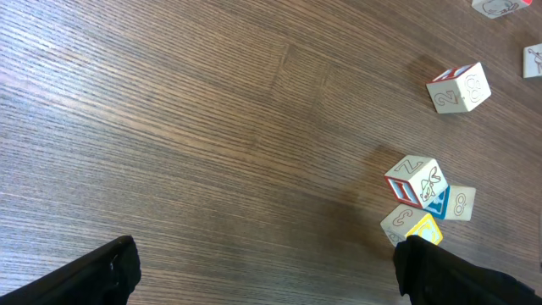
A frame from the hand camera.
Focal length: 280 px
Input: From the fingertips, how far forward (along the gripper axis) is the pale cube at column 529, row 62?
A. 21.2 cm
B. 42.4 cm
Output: A
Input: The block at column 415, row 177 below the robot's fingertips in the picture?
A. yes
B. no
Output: B
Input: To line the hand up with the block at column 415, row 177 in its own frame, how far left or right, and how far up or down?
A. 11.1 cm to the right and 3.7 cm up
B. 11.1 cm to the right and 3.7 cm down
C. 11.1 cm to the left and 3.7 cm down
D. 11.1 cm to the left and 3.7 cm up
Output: B
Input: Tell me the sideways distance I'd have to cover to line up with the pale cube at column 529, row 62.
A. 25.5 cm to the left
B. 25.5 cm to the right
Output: B
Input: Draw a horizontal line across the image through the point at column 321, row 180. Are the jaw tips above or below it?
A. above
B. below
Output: B
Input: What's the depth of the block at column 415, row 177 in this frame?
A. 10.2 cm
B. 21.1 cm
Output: B
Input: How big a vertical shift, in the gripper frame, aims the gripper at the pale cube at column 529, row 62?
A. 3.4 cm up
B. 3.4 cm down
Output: A
